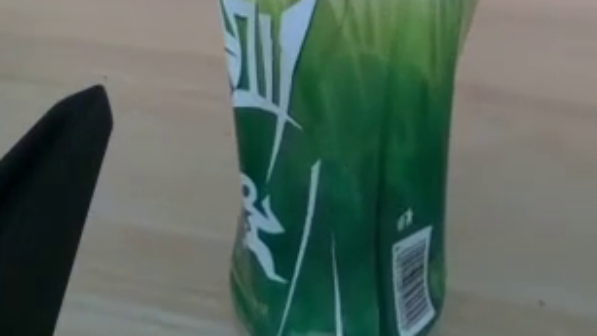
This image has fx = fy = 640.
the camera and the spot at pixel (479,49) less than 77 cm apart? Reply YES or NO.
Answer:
YES.
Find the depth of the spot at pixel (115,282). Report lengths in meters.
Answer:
0.256 m.
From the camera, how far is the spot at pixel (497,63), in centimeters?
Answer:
Depth: 37.7 cm.
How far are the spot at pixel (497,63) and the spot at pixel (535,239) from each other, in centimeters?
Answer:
Around 14.3 cm, point to point.
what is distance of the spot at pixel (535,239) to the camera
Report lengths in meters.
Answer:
Roughly 0.270 m from the viewpoint.
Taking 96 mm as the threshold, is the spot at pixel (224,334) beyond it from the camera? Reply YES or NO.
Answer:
YES.
